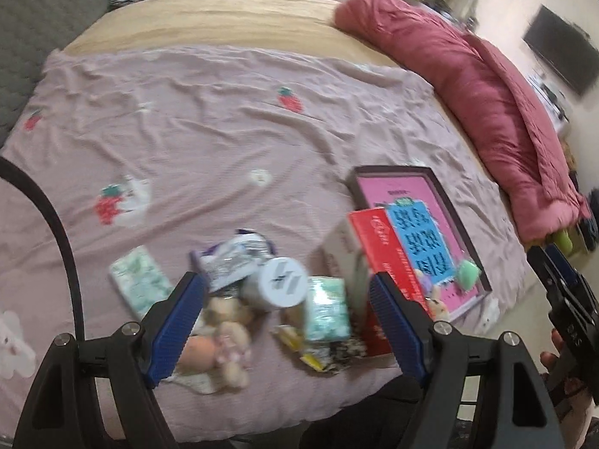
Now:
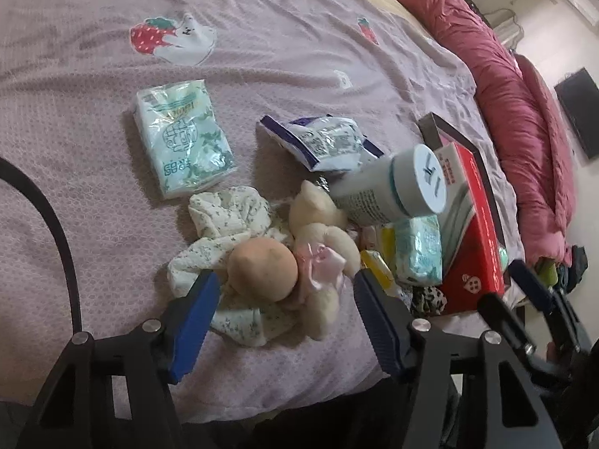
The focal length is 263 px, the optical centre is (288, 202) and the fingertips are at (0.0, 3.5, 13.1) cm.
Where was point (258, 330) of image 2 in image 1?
[206, 384]
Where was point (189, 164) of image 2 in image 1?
[148, 302]
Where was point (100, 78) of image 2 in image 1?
[87, 253]
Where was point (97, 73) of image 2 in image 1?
[84, 253]
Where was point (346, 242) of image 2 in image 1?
[237, 332]
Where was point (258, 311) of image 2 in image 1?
[203, 374]
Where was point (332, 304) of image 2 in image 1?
[232, 370]
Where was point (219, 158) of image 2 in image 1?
[164, 293]
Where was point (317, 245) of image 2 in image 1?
[222, 336]
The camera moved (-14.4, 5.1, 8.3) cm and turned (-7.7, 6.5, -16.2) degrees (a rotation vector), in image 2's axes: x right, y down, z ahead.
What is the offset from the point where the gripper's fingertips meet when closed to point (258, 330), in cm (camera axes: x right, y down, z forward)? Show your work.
Same point in image 1: (206, 384)
Lens distortion: too large to triangulate
Depth by eye ≈ 15.0 cm
Right of the camera ≈ -1.9 cm
Down from the camera ≈ 8.0 cm
From the fingertips = (right, down, depth) - fingertips = (-1.9, 8.0, 15.0) - (0.0, 3.5, 13.1) = (-1.9, 4.5, 1.9) cm
Would the fingertips close on that exact spot? no
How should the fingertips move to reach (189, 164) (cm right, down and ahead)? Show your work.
Same point in image 1: (148, 302)
Lens distortion: too large to triangulate
Depth by eye ≈ 15.7 cm
Right of the camera ≈ -6.3 cm
Down from the camera ≈ -2.4 cm
From the fingertips = (right, down, depth) - fingertips = (-6.3, -2.4, 15.7) - (0.0, 3.5, 13.1) = (-6.3, -5.9, 2.6) cm
Would the fingertips close on that exact spot? no
